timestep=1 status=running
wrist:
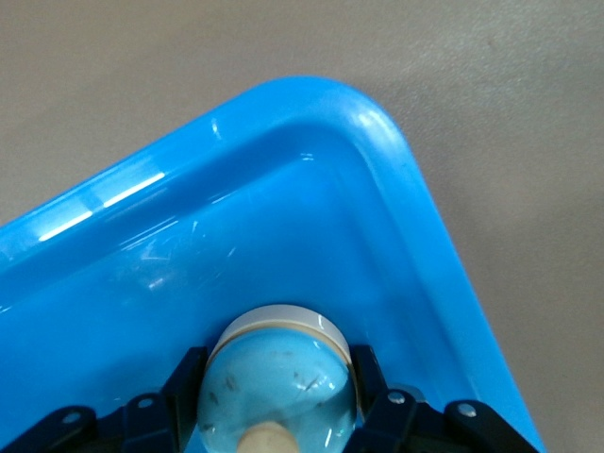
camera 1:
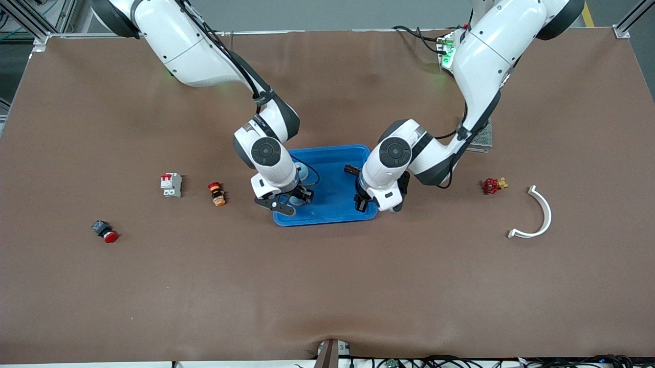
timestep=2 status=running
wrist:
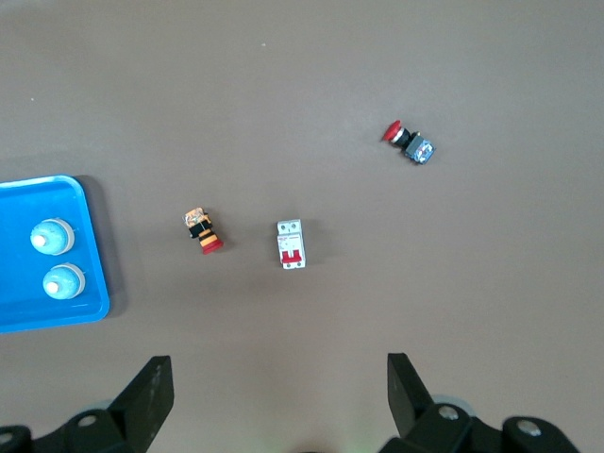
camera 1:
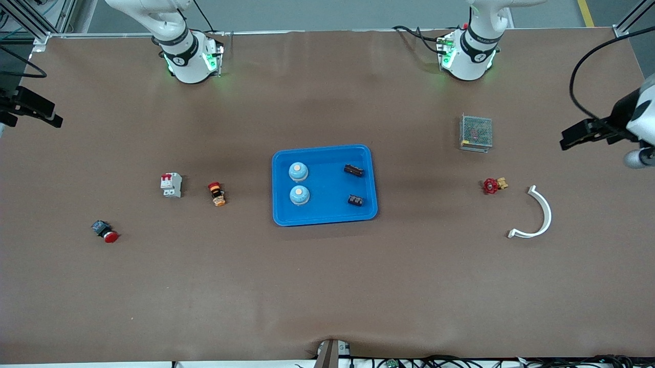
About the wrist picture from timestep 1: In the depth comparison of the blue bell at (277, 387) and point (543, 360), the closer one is the blue bell at (277, 387).
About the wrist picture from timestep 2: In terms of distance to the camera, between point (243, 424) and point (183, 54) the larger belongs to point (243, 424).
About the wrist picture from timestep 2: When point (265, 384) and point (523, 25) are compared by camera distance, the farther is point (265, 384).
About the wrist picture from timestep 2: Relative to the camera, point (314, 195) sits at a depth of 63 cm.
